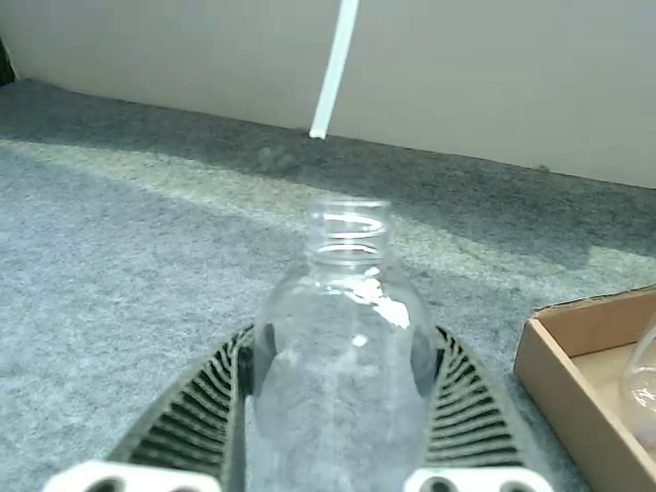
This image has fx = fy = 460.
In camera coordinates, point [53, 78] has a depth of 0.640 metres.
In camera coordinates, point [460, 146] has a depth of 0.459 metres.
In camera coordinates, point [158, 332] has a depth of 0.280 metres.
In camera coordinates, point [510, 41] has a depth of 0.390 metres.
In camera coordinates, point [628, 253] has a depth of 0.337 metres.
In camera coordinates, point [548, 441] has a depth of 0.221 metres.
